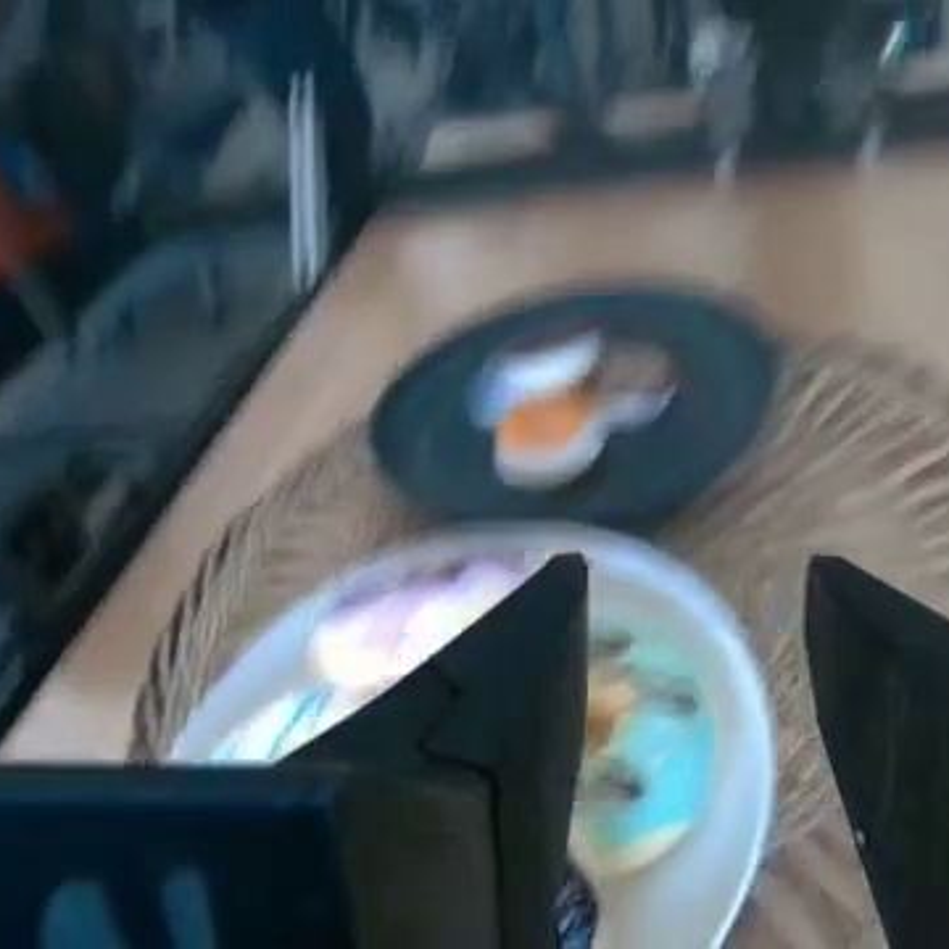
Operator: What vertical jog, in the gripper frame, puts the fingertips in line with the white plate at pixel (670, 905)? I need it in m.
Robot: down: 0.128 meters
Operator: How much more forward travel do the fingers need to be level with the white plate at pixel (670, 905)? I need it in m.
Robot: 0.075 meters
